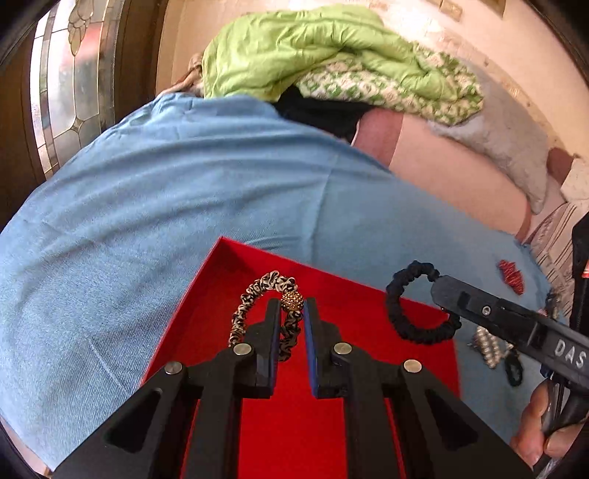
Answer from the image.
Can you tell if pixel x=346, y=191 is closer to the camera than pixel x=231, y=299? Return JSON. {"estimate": false}
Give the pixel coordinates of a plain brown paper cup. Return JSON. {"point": null}
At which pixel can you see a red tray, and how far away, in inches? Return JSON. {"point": [206, 294], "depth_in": 6.7}
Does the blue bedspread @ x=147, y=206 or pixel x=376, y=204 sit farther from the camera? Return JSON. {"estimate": "pixel x=376, y=204"}
